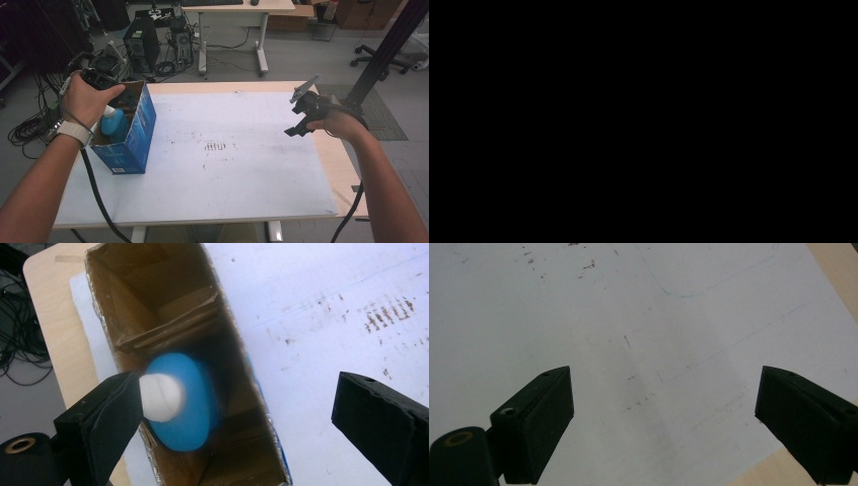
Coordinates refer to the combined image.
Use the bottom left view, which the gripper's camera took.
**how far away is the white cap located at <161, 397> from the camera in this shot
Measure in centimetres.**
approximately 14.4 cm

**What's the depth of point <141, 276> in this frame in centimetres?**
approximately 25.9 cm

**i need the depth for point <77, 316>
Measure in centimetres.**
approximately 39.5 cm

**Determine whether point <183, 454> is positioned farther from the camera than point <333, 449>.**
no

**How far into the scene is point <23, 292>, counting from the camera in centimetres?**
approximately 108.7 cm

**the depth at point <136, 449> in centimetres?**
approximately 34.8 cm

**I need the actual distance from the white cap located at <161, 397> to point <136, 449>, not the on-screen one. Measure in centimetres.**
approximately 25.1 cm

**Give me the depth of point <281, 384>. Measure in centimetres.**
approximately 32.6 cm

